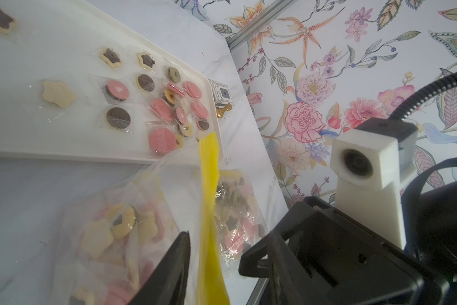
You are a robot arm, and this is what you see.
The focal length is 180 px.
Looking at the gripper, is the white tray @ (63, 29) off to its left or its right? Left
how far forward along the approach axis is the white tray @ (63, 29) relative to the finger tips Approximately 8.6 inches
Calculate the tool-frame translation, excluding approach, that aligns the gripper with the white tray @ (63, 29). Left by 8.8 inches, up by 4.1 inches
